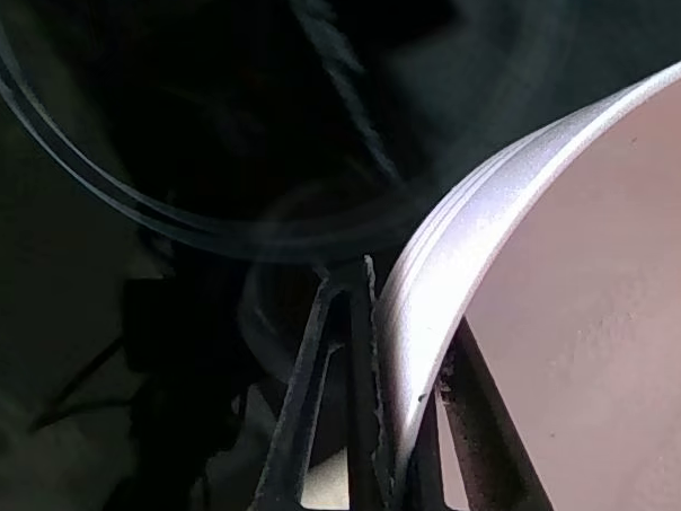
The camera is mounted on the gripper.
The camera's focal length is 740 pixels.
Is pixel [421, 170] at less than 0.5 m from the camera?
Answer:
Yes.
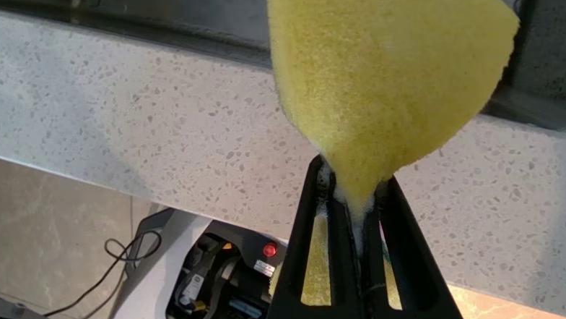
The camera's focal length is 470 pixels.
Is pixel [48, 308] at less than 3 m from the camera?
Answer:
Yes.
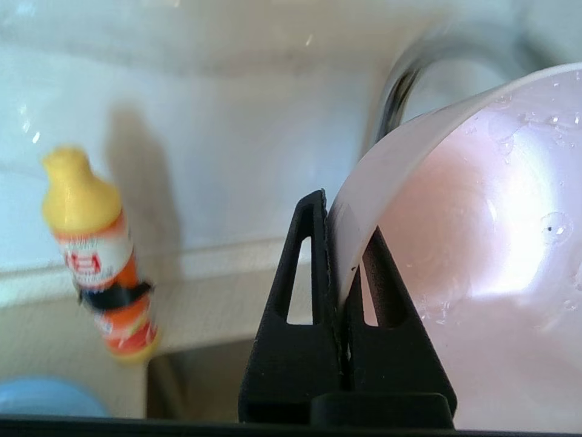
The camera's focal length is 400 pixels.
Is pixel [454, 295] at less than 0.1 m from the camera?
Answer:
No.
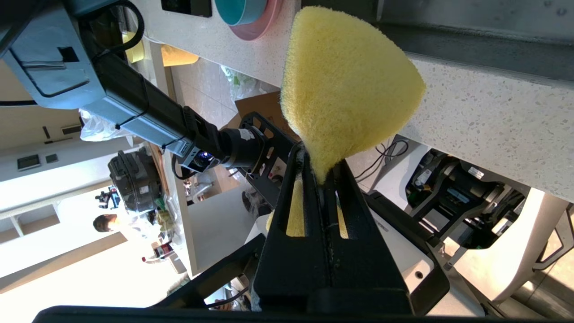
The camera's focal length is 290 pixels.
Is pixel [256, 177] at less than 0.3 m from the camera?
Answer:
No.
